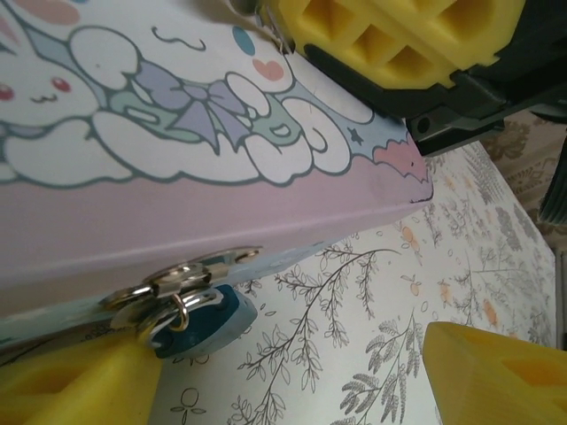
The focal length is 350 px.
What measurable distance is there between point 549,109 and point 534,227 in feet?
1.58

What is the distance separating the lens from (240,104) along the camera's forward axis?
0.07 metres

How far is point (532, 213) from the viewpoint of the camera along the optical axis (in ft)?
1.76

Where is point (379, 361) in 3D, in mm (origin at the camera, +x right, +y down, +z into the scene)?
(46, 74, 170)

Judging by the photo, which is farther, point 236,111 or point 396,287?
point 396,287

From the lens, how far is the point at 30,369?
68mm

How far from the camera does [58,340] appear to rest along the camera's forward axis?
0.304 feet

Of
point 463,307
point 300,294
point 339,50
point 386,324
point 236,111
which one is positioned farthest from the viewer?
point 463,307

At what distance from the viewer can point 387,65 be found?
89 mm

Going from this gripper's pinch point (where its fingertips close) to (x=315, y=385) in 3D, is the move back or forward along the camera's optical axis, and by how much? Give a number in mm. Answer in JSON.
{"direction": "forward", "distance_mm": 46}

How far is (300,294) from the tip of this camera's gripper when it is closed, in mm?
63

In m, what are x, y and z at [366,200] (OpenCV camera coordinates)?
(0.019, -0.003, 0.080)

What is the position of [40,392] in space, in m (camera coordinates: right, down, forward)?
(-0.049, 0.036, 0.068)

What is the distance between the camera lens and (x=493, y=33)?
7.0 cm

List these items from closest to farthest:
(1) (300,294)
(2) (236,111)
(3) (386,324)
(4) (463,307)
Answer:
1. (2) (236,111)
2. (1) (300,294)
3. (3) (386,324)
4. (4) (463,307)

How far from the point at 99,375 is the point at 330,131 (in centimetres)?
7.1

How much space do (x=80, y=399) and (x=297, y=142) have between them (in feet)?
0.20

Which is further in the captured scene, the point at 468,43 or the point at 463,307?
the point at 463,307

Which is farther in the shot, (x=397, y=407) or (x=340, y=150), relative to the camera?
(x=397, y=407)

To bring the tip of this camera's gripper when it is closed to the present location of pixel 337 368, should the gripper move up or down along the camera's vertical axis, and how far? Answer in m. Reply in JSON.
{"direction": "down", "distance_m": 0.034}

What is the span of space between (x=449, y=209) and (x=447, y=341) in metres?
0.26

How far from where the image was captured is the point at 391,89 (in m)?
0.09

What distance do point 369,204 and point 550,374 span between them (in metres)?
0.05

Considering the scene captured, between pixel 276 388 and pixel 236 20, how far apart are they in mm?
121

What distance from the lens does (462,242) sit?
302mm

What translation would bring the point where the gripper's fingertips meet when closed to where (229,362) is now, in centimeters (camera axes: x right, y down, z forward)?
(-2.2, 1.8, 2.8)

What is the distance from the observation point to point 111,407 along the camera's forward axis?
0.07 metres
